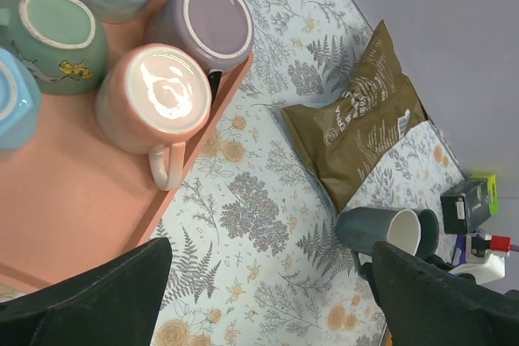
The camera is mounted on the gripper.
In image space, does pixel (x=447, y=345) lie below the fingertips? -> Yes.
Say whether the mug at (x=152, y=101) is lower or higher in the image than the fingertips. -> In the image, the mug at (x=152, y=101) appears higher than the fingertips.
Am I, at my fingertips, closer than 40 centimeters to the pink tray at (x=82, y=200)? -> Yes
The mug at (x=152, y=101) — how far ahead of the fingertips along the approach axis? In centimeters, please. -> It's 16.0 centimeters.
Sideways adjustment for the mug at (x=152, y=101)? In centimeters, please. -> 9.7 centimeters to the left to line up with the mug at (x=152, y=101).
